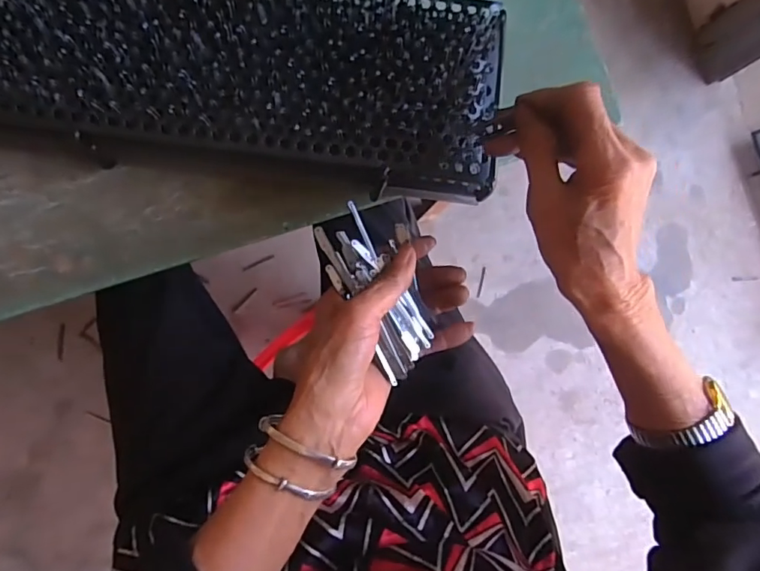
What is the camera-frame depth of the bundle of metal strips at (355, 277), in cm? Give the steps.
Edge pixels: (317, 225), (404, 379)
Real size parallel to the image plane: about 12.0 cm
Size in the image = sqrt((404 - 317)^2 + (379 - 225)^2) = 177 px
Focal length: about 490 px
Depth = focal length * real size / size in the image = 490 * 12.0 / 177 = 33.2 cm
